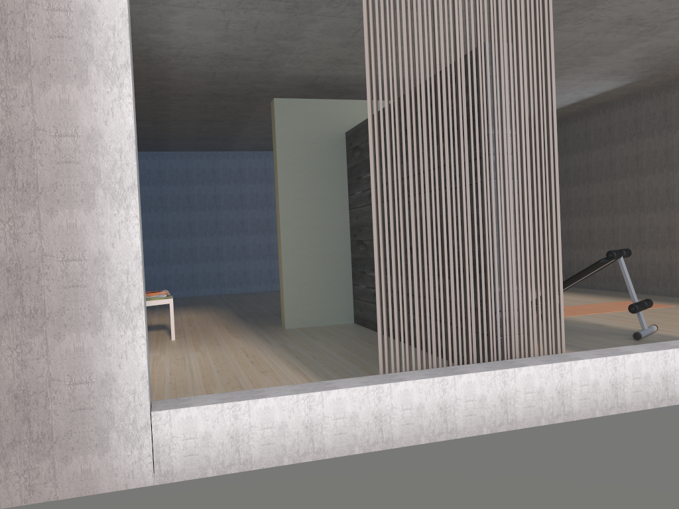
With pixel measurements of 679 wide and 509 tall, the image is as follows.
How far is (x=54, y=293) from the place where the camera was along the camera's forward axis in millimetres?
2352

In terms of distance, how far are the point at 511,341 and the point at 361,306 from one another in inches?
128

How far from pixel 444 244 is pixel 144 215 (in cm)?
901

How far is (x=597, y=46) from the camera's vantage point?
5891 mm

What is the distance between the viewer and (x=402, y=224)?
300cm

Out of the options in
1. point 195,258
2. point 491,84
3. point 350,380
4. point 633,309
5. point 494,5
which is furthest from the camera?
point 195,258

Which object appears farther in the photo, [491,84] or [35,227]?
[491,84]

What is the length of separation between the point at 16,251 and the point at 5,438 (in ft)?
2.41

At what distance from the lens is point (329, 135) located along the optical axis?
6546mm

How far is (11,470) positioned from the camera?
2.32 meters

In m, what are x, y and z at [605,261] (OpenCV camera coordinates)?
(2.31, 0.06, 5.09)

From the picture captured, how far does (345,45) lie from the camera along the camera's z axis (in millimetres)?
5513

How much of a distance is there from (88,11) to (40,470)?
72.9 inches

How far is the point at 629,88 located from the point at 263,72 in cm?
489

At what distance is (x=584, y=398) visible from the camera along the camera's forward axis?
3.07 metres

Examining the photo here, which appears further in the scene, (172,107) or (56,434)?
(172,107)

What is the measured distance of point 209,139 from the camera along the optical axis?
396 inches

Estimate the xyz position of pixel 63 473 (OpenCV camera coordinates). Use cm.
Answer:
(-111, 88, 237)

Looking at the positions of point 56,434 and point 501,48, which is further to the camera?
point 501,48

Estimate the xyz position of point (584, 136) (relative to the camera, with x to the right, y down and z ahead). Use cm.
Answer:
(379, -182, 908)

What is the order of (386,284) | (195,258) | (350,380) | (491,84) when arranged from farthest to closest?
(195,258) > (386,284) > (491,84) > (350,380)

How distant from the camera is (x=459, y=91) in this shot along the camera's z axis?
10.1ft

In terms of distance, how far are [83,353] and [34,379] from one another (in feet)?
0.68
